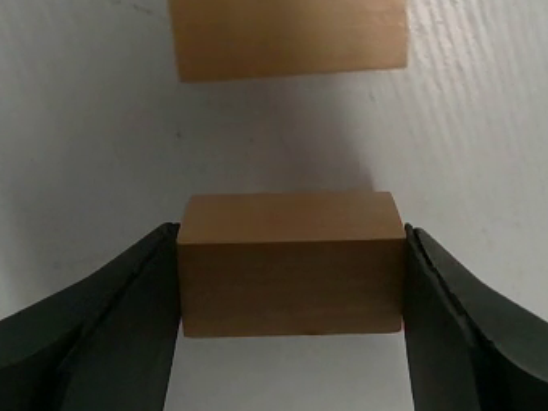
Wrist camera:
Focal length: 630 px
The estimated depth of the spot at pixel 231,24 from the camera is 130 mm.
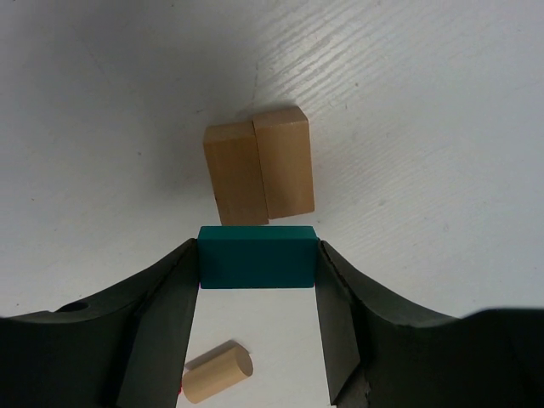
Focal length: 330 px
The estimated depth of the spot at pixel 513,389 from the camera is 33 mm.
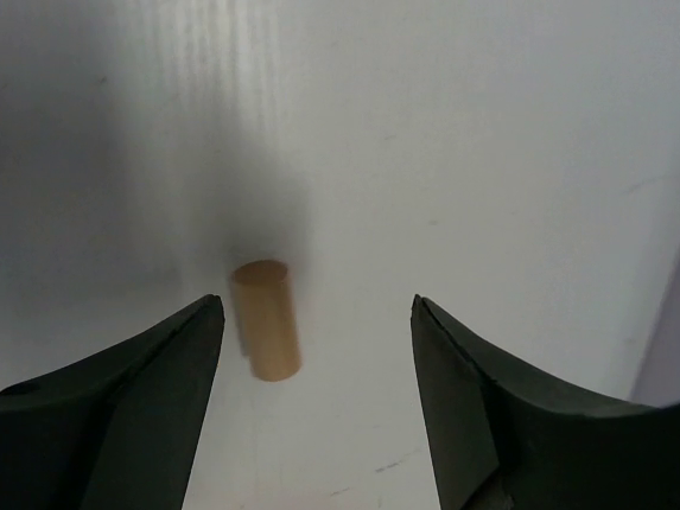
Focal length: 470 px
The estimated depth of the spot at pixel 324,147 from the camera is 201 mm.
